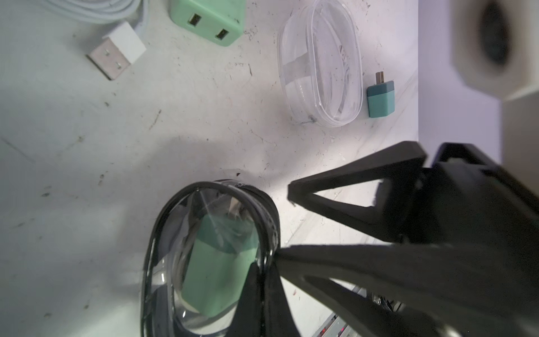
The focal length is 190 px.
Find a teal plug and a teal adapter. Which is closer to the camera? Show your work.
Teal plug: pixel (380, 93), depth ≈ 28.1 cm
Teal adapter: pixel (214, 19), depth ≈ 11.0 cm
Compare the depths: 11.0 < 28.1
Answer: teal adapter
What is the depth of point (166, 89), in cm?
11.5
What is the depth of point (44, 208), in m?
0.09
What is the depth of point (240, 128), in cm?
14.9
